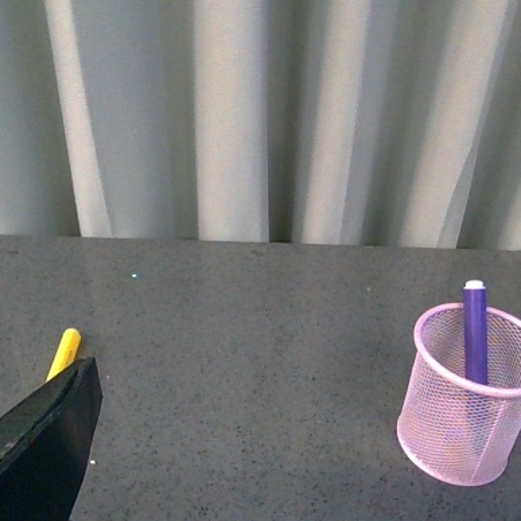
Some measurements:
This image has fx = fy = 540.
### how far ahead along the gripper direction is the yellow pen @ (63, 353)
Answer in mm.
279

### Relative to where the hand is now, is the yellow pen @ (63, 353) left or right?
left

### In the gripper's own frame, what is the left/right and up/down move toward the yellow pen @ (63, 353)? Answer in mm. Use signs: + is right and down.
[-176, 220]

